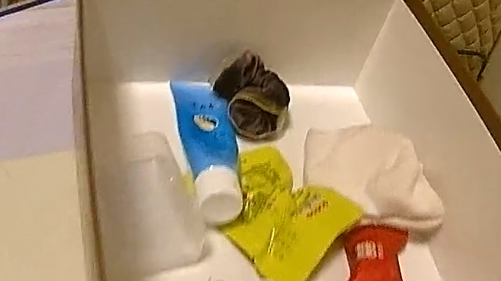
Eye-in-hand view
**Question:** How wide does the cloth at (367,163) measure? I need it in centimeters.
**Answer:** 9.3

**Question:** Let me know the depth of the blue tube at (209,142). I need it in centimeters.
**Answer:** 39.1

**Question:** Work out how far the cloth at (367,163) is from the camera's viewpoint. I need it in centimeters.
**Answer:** 39.0

